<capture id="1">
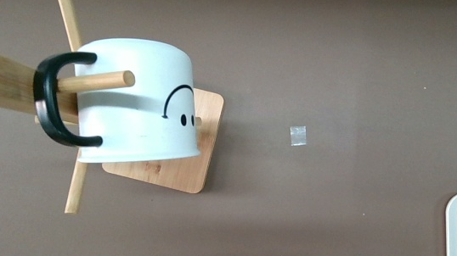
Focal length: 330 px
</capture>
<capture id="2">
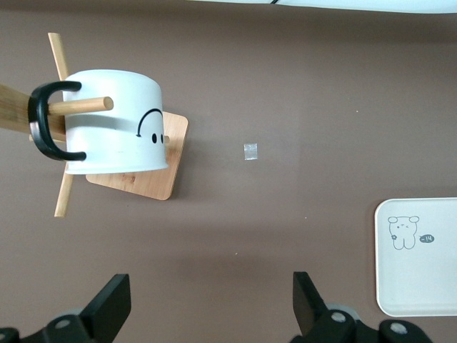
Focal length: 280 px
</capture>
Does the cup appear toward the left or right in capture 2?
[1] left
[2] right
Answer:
1
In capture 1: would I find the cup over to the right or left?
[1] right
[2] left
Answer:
2
